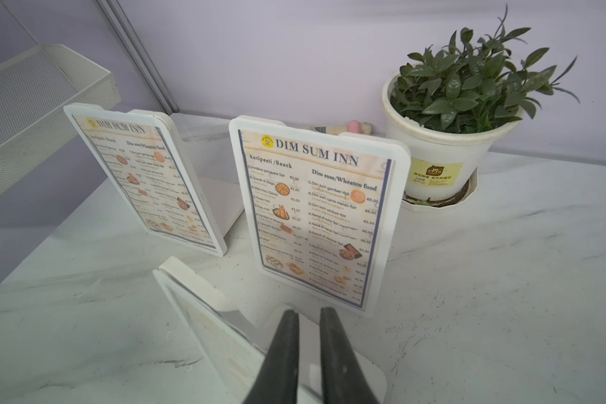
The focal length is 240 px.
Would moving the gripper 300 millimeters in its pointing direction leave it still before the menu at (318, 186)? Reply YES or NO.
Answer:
NO
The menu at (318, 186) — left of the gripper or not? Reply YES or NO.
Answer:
NO
